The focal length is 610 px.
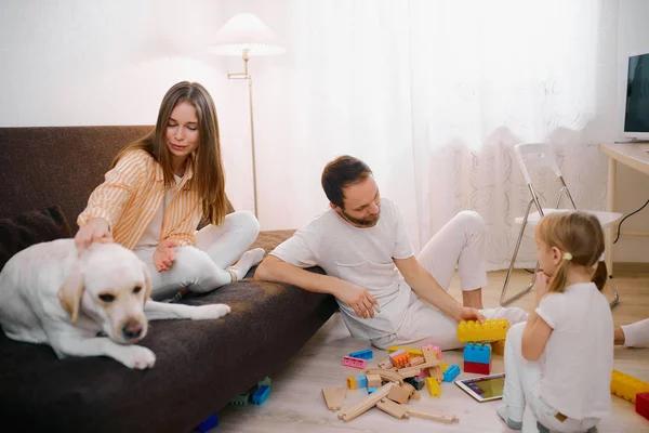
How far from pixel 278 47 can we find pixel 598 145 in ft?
5.94

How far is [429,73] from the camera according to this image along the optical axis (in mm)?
3479

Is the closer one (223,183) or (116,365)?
(116,365)

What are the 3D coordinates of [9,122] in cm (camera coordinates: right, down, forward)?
(-118, -35, 229)

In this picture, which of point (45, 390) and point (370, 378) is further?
point (370, 378)

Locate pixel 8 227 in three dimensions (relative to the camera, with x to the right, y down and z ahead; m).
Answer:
(-0.91, 0.03, 1.77)

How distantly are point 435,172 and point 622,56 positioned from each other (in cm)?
119

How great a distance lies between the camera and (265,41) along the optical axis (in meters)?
3.24

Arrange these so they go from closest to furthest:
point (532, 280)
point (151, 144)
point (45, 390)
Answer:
point (45, 390)
point (151, 144)
point (532, 280)

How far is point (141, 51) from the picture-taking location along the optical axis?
120 inches

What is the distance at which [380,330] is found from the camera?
90.9 inches

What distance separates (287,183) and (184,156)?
1809 millimetres

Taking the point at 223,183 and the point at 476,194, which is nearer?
the point at 223,183

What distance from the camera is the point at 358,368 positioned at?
224cm

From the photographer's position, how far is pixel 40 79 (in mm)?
2404

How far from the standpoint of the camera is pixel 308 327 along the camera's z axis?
2.21 m

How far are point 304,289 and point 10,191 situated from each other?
39.9 inches

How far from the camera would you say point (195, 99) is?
199 cm

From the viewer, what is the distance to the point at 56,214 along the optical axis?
1.96m

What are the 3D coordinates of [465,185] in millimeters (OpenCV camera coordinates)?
(818, -179, 3549)

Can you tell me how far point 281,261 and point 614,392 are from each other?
117 cm

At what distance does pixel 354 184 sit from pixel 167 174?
62 cm

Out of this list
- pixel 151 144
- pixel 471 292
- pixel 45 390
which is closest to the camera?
pixel 45 390
